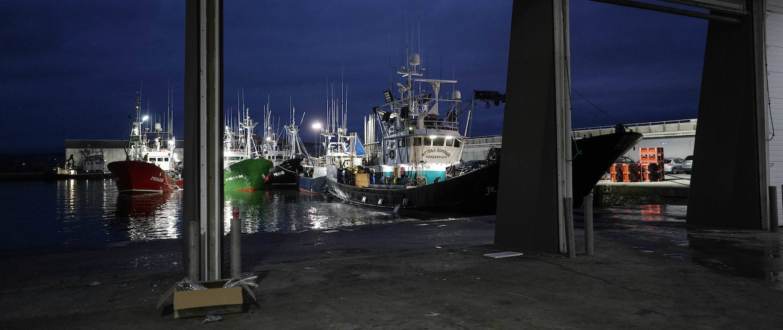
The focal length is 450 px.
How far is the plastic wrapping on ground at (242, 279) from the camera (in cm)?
464.3
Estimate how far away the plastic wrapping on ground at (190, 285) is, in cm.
427.0
